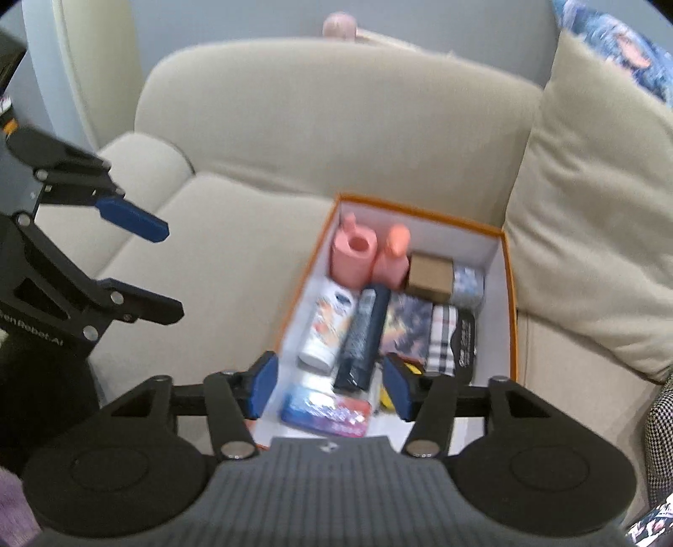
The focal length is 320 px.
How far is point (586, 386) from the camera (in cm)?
31.8
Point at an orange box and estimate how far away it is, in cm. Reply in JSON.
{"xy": [473, 244], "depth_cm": 36.0}
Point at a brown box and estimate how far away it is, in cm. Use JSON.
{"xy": [431, 274], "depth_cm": 37.9}
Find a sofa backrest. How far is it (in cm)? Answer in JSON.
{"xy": [314, 116], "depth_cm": 49.9}
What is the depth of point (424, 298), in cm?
38.6
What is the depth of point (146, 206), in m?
0.558
